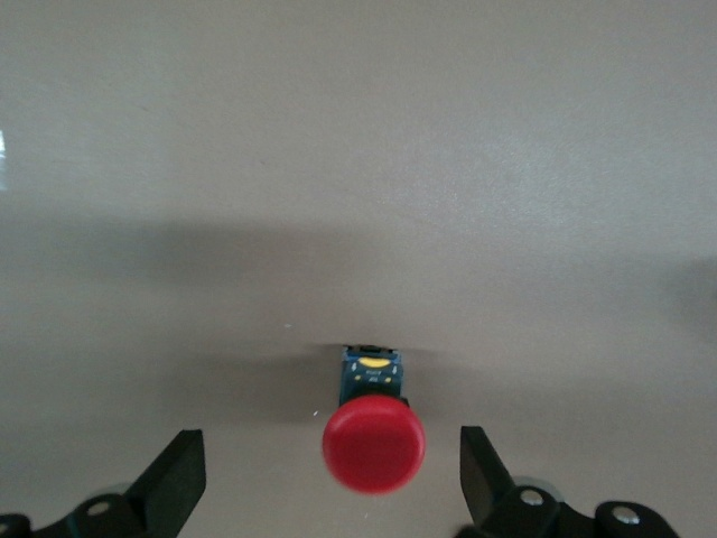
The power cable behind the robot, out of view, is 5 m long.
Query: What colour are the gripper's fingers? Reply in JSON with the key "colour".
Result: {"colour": "black"}
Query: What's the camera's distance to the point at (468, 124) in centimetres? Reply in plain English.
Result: I'd say 21.7 cm.
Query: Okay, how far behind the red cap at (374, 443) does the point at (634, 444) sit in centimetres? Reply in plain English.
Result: 8.0 cm farther.
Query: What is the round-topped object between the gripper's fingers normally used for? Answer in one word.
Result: Pressing
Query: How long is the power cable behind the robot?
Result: 5 m
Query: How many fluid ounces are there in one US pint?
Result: There are 16 US fluid ounces in one US pint.
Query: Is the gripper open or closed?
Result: It's open
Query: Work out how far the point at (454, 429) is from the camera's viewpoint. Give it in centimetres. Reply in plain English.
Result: Looks like 24.0 cm.
